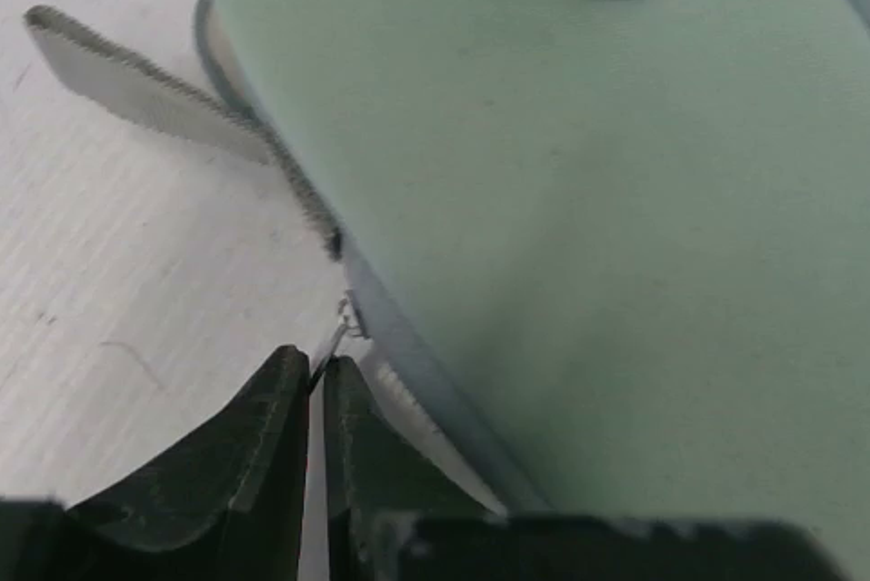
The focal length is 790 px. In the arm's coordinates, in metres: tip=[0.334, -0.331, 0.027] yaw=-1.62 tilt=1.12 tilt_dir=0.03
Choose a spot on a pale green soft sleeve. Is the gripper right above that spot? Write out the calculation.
Pale green soft sleeve: pixel (742, 323)
Where the gripper would land: (327, 375)
Error right in the picture: about 0.079 m
Error up in the picture: about 0.008 m
Picture right, in the arm's axes = (cos(yaw), sin(yaw)) = (cos(-1.62), sin(-1.62)) = (-0.049, -0.999)
Picture up, in the arm's axes = (-sin(yaw), cos(yaw)) = (0.999, -0.049)
Move = error right * picture right + error up * picture up = 0.079 * (-0.049, -0.999) + 0.008 * (0.999, -0.049) = (0.004, -0.079) m
New position = tip + move = (0.334, -0.331) + (0.004, -0.079) = (0.338, -0.410) m
Distance to move = sqrt(0.004^2 + (-0.079)^2) = 0.079 m
Lined up (within 0.02 m)? 0.079 >= 0.02, so no
